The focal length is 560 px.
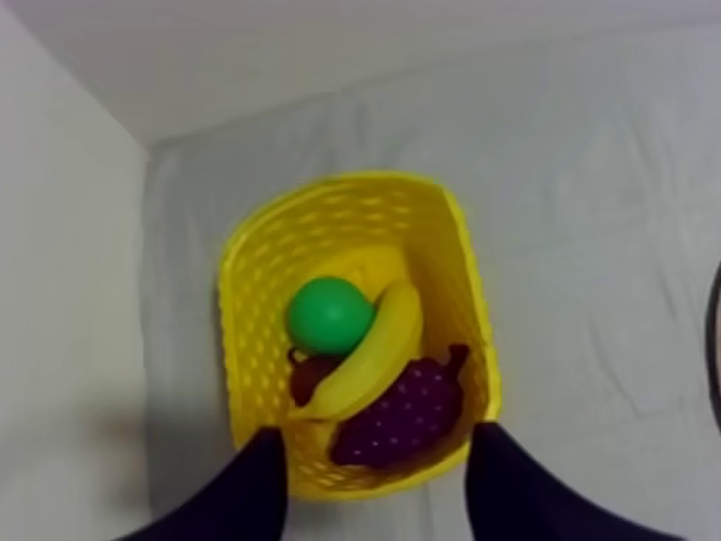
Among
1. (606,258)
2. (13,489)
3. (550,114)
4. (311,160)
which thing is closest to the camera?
(13,489)

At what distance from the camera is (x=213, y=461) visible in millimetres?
481

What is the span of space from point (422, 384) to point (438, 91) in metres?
0.316

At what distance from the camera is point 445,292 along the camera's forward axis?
1.422 ft

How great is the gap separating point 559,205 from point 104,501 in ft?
1.594

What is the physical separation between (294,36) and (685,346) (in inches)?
18.41

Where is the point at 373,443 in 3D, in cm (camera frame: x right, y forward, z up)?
(1.0, 39.9, -12.8)

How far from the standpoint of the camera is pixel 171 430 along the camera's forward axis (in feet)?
1.628

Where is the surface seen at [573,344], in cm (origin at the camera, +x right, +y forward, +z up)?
(18.1, 44.8, -6.3)

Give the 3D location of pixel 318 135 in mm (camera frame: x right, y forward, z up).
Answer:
(-45, 586, 144)

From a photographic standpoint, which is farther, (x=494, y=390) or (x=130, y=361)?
(x=130, y=361)

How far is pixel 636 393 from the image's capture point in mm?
420

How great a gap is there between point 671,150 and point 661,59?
0.385ft

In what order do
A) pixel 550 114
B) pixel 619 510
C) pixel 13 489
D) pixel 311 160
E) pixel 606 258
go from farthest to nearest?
pixel 311 160
pixel 550 114
pixel 606 258
pixel 619 510
pixel 13 489

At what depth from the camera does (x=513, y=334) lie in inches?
18.22

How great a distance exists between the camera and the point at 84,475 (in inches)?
15.77

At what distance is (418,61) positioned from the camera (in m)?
0.565

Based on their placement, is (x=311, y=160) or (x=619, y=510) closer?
(x=619, y=510)

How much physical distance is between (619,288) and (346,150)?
0.997 feet

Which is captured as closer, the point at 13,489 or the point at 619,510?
the point at 13,489

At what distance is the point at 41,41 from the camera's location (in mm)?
445

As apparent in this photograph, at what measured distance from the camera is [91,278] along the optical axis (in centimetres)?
46.4

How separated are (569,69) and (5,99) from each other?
0.549 metres
